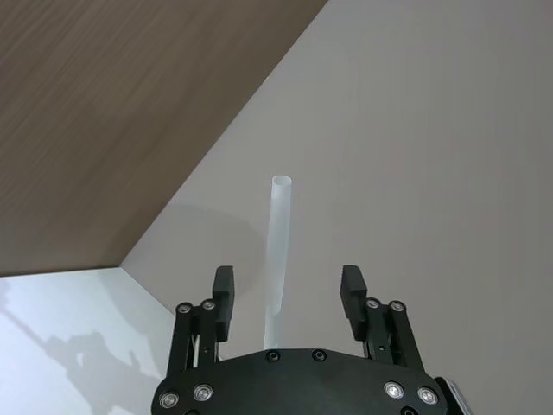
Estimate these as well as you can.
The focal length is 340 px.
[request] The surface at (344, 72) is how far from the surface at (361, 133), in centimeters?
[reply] 14.4cm
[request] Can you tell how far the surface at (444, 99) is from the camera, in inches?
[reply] 27.5in
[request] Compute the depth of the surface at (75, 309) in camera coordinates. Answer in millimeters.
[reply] 538mm
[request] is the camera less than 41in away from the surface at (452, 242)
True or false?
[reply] True
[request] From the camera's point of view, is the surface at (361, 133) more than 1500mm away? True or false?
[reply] False
